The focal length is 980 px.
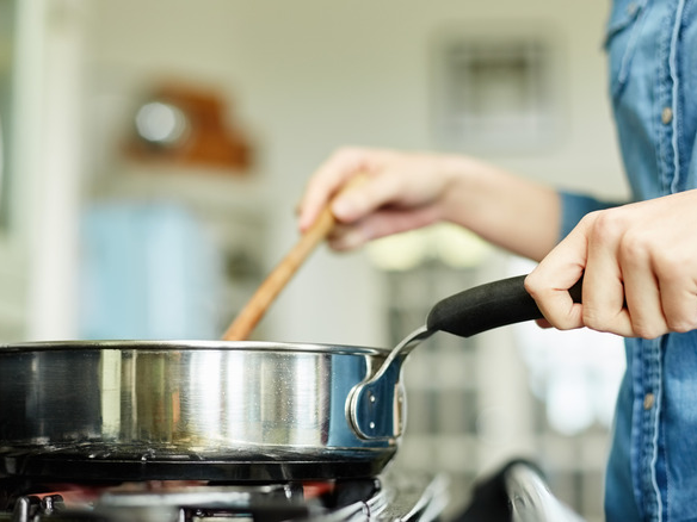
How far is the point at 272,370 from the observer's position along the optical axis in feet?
1.81

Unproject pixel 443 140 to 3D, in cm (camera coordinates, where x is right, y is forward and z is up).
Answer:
(42, 435, 54)

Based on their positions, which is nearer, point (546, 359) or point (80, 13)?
point (80, 13)

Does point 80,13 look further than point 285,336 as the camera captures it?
No

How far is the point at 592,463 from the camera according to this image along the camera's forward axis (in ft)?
13.9

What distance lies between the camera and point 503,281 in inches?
21.4

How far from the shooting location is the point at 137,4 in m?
4.01

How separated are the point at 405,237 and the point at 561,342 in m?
0.84

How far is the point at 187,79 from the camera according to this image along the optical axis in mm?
3883

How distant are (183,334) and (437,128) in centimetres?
174

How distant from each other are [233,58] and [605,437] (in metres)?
2.33

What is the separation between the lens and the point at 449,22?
437 cm

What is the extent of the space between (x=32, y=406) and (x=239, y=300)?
330 cm

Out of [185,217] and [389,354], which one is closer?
[389,354]

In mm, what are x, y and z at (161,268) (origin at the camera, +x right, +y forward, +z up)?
(-593, 3115, -25)

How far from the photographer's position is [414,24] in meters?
4.38

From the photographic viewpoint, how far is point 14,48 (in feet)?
5.85

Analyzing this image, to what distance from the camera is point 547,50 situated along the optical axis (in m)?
4.32

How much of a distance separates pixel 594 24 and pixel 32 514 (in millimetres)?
4178

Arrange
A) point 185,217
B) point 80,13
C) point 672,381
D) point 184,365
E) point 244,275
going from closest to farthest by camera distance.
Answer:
point 184,365 < point 672,381 < point 80,13 < point 185,217 < point 244,275

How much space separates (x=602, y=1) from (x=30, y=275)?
3169 mm

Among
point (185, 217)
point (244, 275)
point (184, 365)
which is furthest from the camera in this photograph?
point (244, 275)

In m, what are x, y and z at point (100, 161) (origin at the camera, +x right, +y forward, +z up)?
(-0.91, 3.62, 0.37)
